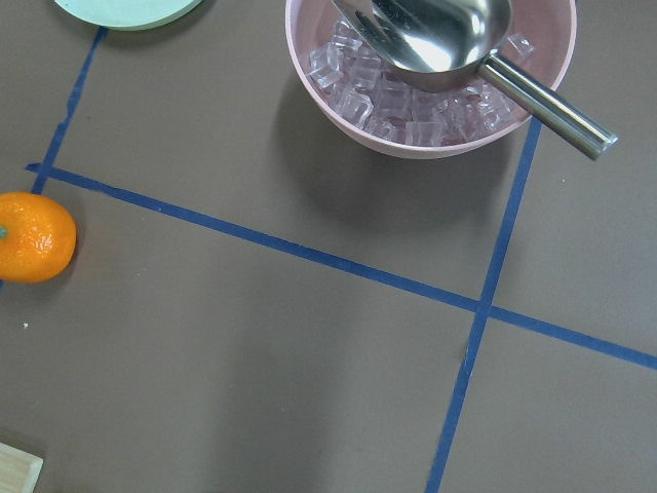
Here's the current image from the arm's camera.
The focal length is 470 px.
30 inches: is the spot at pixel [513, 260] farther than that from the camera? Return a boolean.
false
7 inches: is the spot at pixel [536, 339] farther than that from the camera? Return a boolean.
true
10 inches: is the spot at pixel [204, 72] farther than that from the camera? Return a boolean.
true
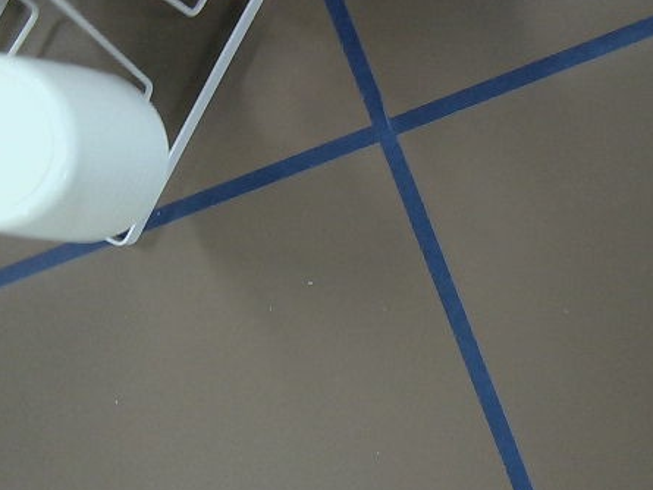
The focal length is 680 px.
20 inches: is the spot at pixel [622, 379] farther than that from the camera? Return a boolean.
false
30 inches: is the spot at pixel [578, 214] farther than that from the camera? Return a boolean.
false
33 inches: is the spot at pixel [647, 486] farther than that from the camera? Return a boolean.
false
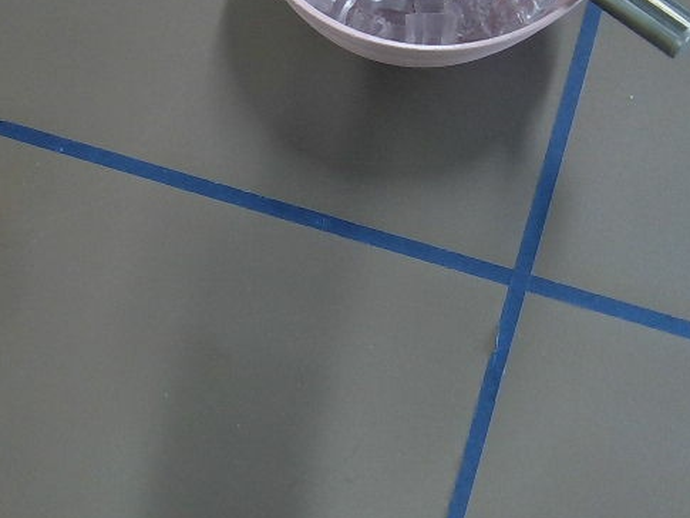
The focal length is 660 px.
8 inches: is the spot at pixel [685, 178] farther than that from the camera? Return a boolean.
true
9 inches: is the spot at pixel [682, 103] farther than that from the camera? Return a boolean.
true
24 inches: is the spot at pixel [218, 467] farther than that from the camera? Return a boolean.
false
